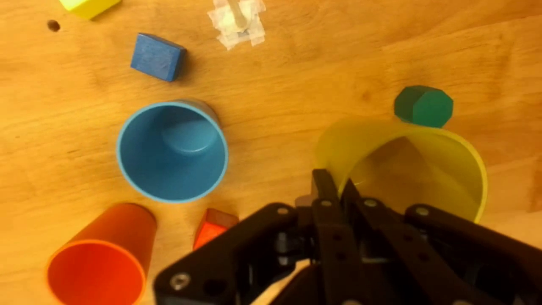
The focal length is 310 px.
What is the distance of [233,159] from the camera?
322mm

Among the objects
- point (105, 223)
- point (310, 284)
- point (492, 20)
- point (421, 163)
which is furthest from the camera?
point (492, 20)

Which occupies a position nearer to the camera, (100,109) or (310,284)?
(310,284)

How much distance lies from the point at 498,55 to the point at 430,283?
330 millimetres

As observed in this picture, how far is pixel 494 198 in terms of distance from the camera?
37.2 cm

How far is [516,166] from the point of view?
14.20 inches

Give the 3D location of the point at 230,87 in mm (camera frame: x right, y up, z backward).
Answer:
(-39, 64, -296)

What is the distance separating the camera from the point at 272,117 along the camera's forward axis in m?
0.31

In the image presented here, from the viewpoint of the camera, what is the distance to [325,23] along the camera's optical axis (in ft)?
0.94

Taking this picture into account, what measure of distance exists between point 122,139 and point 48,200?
165 millimetres

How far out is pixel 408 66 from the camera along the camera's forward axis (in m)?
0.31

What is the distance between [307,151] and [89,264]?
0.786ft

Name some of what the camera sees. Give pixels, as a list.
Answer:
- yellow cup [355,135]

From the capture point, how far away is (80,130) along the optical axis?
295 millimetres

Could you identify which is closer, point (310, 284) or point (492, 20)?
point (310, 284)

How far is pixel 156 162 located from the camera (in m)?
0.27

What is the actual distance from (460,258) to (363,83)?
0.23 m

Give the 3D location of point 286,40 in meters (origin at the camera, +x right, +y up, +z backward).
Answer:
(0.014, 0.105, -0.287)
